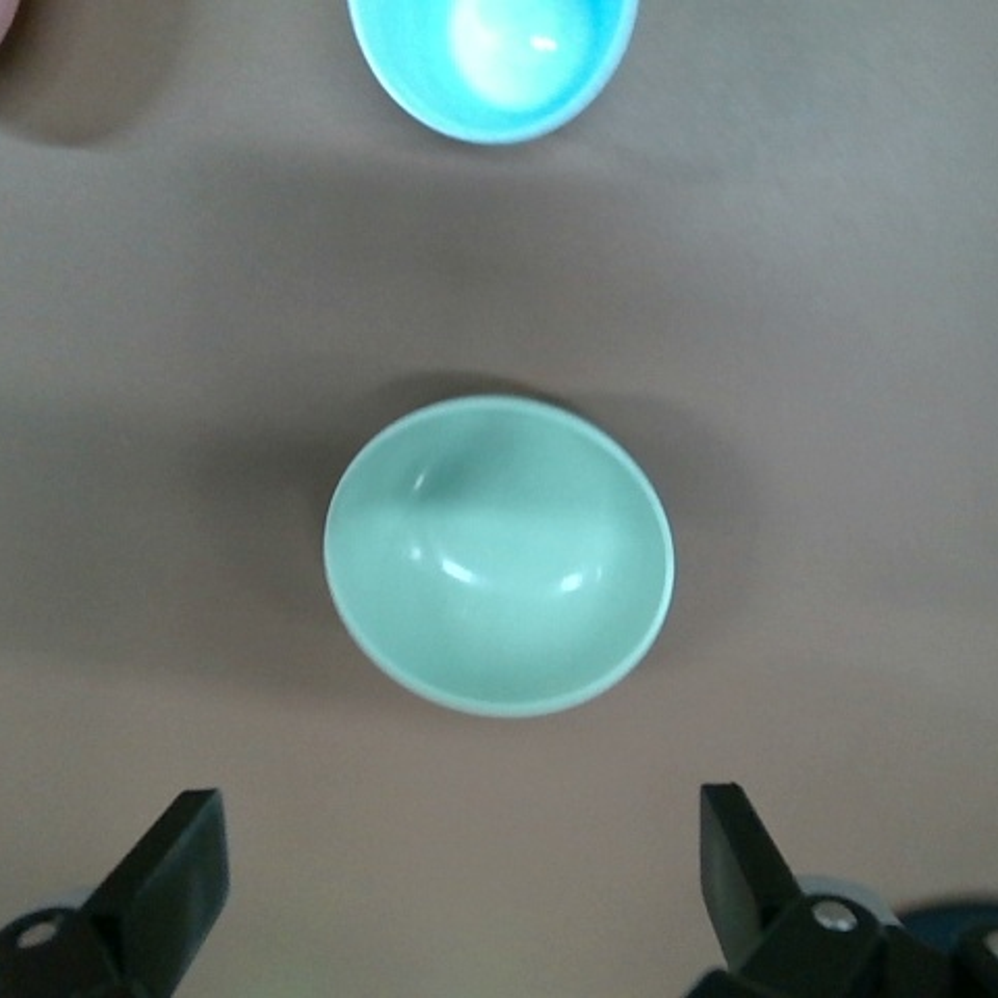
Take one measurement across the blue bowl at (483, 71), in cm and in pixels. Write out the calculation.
True span: about 7.1 cm
Edge pixels: (375, 71), (614, 71)
Span in the image = 614 - 375 = 239 px
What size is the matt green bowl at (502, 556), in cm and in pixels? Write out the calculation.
True span: about 13.9 cm
Edge pixels: (325, 556), (672, 556)
Span in the image = 672 - 325 = 347 px
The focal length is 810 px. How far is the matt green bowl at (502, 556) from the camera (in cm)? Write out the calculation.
Distance from the camera = focal length * true span / span in the image = 810 * 13.9 / 347 = 32.4 cm
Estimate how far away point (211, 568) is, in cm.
38.3
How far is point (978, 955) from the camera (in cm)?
9.4
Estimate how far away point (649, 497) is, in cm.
30.7
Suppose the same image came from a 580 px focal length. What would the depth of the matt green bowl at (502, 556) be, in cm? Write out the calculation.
Distance from the camera = focal length * true span / span in the image = 580 * 13.9 / 347 = 23.2 cm
